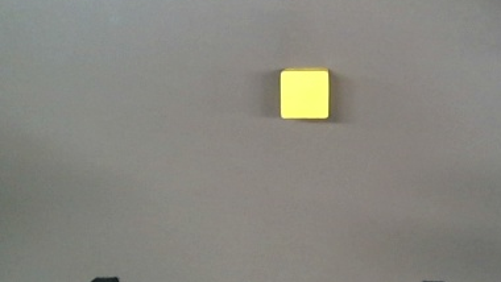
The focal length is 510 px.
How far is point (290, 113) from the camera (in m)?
0.528
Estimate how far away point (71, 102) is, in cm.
58.5
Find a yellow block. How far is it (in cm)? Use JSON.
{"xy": [303, 86], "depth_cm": 52.4}
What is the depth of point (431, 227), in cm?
59.0
